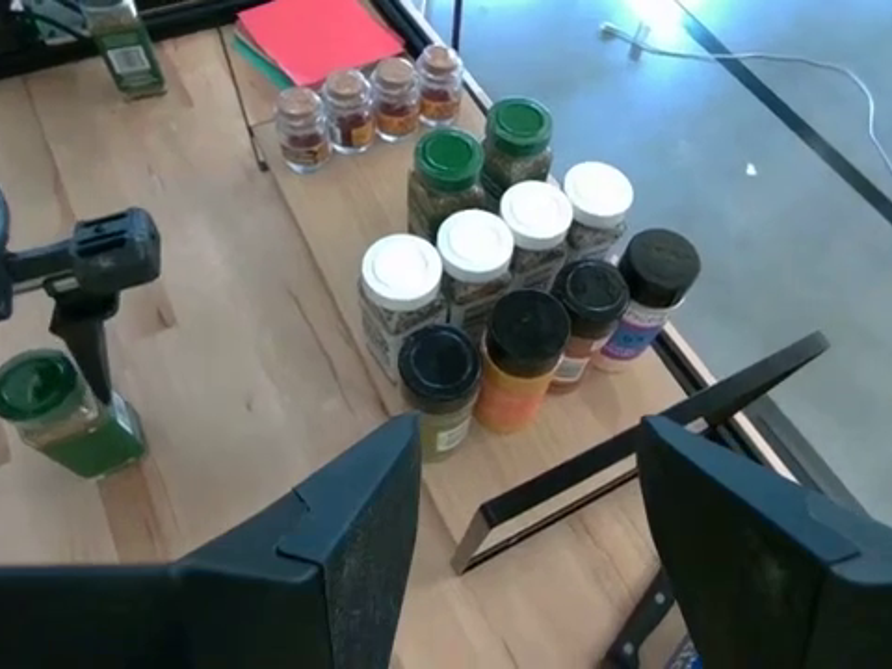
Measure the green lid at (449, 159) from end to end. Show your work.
Actual span ≈ 4.2 cm
Edge pixels: (415, 159), (482, 159)
Apparent span = 482 - 415 = 67 px
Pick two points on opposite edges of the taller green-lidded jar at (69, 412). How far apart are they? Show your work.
Actual span ≈ 4.6 cm
Edge pixels: (41, 451), (87, 389)
Apparent span = √((87 - 41)² + (451 - 389)²) = 77 px
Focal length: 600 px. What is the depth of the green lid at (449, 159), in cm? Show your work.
Distance from the camera = focal length × actual span / apparent span = 600 × 4.2 / 67 = 37.6 cm
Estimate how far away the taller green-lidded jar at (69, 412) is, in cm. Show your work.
Distance from the camera = focal length × actual span / apparent span = 600 × 4.6 / 77 = 35.8 cm
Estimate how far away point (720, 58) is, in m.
2.011
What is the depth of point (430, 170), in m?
0.375
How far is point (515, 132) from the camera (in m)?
0.396
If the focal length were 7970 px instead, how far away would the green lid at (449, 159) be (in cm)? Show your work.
Distance from the camera = focal length × actual span / apparent span = 7970 × 4.2 / 67 = 499.6 cm
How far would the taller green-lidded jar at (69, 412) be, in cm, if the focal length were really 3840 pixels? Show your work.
Distance from the camera = focal length × actual span / apparent span = 3840 × 4.6 / 77 = 229.4 cm
